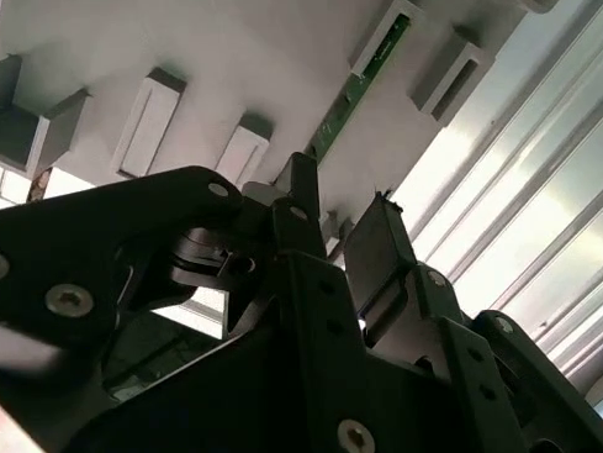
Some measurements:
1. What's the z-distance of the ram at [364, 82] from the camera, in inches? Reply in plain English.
From where the picture was taken, the ram at [364, 82] is about 8.6 in away.
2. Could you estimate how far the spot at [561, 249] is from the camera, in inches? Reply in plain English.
The range from the camera to the spot at [561, 249] is 11.4 in.
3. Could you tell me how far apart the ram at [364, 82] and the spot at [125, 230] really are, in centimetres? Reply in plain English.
Going straight from the ram at [364, 82] to the spot at [125, 230] covers 16.0 cm.
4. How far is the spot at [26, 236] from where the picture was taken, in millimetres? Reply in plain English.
The spot at [26, 236] sits 73 mm from the camera.
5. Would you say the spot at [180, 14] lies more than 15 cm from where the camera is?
Yes.
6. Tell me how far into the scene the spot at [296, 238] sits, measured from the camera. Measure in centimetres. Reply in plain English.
The estimated depth of the spot at [296, 238] from the camera is 10.6 cm.
